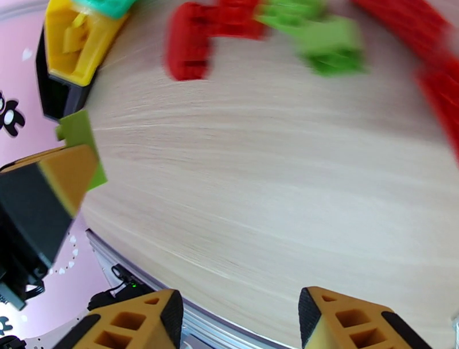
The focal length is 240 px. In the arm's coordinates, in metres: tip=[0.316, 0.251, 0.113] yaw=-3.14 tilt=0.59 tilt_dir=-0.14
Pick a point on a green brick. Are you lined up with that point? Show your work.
Green brick: at (287, 16)
Where the gripper would land: (319, 201)
Gap right in the picture ≈ -0.019 m
Gap up in the picture ≈ 0.123 m
Picture right, in the arm's axes = (cos(yaw), sin(yaw)) = (cos(-3.14), sin(-3.14)) = (-1.000, -0.002)
Picture up, in the arm's axes = (-sin(yaw), cos(yaw)) = (0.002, -1.000)
Move = gap right · picture right + gap up · picture up = -0.019 · (-1.000, -0.002) + 0.123 · (0.002, -1.000) = (0.019, -0.123) m
Target = tip + move = (0.316, 0.251) + (0.019, -0.123) = (0.335, 0.128) m
Distance to move = √(0.019² + (-0.123)²) = 0.124 m
Lined up (within 0.02 m)? 0.124 ≥ 0.02, so no
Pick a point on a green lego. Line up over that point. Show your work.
Green lego: at (329, 44)
Where the gripper would land: (319, 201)
Gap right in the picture ≈ 0.008 m
Gap up in the picture ≈ 0.103 m
Picture right, in the arm's axes = (cos(yaw), sin(yaw)) = (cos(-3.14), sin(-3.14)) = (-1.000, -0.002)
Picture up, in the arm's axes = (-sin(yaw), cos(yaw)) = (0.002, -1.000)
Move = gap right · picture right + gap up · picture up = 0.008 · (-1.000, -0.002) + 0.103 · (0.002, -1.000) = (-0.008, -0.103) m
Target = tip + move = (0.316, 0.251) + (-0.008, -0.103) = (0.308, 0.148) m
Distance to move = √((-0.008)² + (-0.103)²) = 0.103 m
Lined up before moving (within 0.02 m)? 0.103 ≥ 0.02, so no
